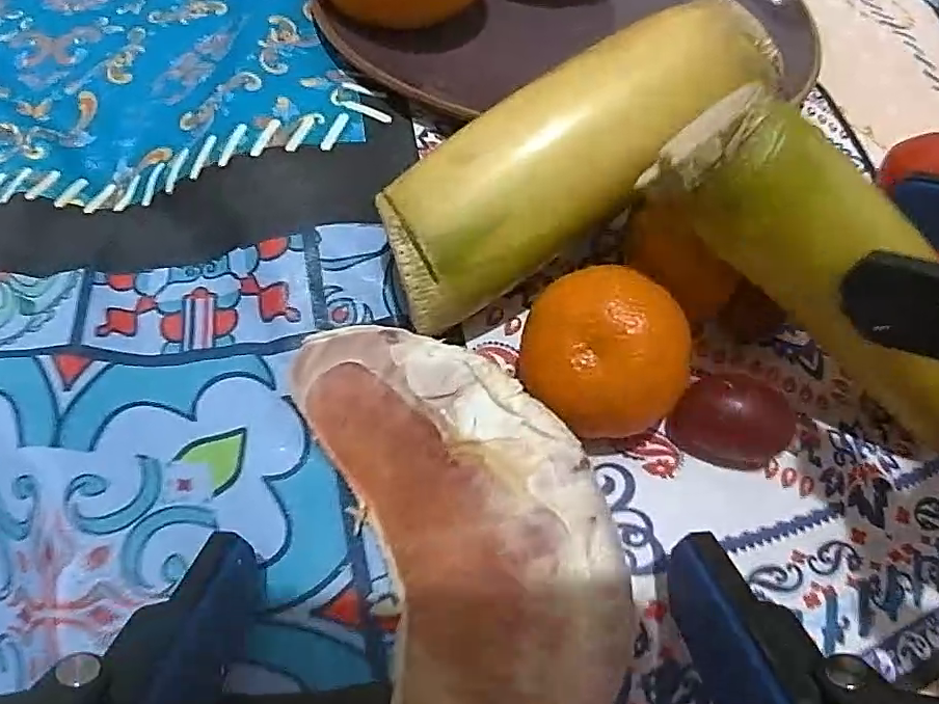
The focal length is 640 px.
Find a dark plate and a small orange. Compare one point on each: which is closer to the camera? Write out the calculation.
Dark plate: at (460, 65), depth ~ 19.3 cm
Small orange: at (605, 343), depth ~ 12.4 cm
Depths: 12.4 < 19.3
Answer: small orange
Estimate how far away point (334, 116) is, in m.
0.174
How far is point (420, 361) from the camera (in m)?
0.132
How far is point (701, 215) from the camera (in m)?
0.118
